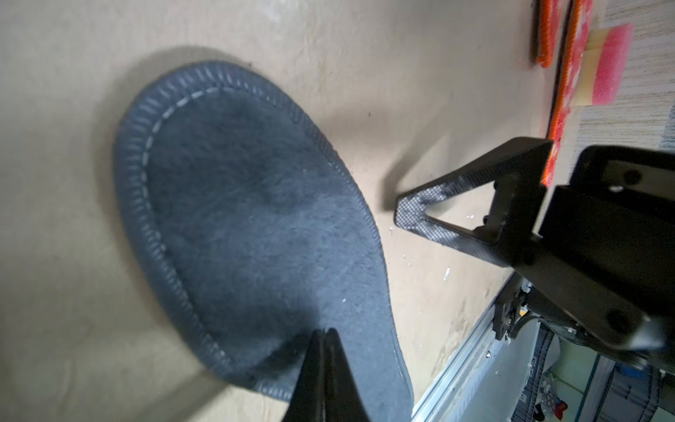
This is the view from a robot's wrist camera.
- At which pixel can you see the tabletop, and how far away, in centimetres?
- (x=55, y=183), 5.1cm
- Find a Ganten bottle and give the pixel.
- No Ganten bottle in this image
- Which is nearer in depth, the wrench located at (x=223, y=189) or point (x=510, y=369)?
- Wrench not visible
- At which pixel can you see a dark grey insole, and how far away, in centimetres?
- (x=248, y=219), 7.6cm
